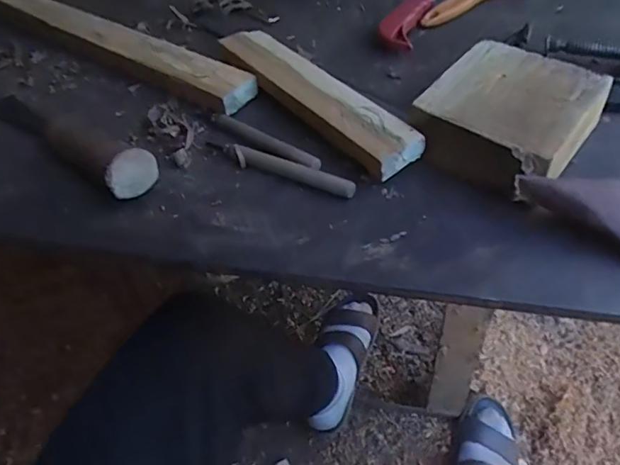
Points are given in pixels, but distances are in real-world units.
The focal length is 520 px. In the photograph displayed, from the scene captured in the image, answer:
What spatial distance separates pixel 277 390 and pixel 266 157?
0.37m

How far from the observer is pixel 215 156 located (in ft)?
1.33

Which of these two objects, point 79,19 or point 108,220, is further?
point 79,19

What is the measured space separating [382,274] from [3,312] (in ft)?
4.10

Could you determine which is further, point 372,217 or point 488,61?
point 488,61

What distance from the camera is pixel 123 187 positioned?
0.37 metres

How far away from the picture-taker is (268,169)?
0.39m

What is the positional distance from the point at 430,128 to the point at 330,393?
570 mm

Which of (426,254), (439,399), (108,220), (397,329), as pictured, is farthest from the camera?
(397,329)

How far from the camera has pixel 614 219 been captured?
30.2 cm

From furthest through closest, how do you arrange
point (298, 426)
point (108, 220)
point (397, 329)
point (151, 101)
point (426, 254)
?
point (397, 329) > point (298, 426) > point (151, 101) > point (108, 220) > point (426, 254)

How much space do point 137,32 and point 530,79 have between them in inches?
15.27

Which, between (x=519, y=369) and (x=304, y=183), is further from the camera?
(x=519, y=369)

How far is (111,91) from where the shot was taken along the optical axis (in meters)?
0.50

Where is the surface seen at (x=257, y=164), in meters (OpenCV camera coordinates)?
(-0.039, -0.051, 0.390)

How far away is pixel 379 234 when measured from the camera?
33.8cm

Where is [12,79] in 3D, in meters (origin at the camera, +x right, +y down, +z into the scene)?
(-0.308, -0.158, 0.545)

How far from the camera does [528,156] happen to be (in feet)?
1.06

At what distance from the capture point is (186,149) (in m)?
0.42

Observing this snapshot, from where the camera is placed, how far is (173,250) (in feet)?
1.11

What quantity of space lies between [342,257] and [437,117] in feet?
0.39

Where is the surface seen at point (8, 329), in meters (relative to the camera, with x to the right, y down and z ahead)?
(-0.719, 0.232, 1.256)

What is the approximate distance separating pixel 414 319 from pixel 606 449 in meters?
0.43
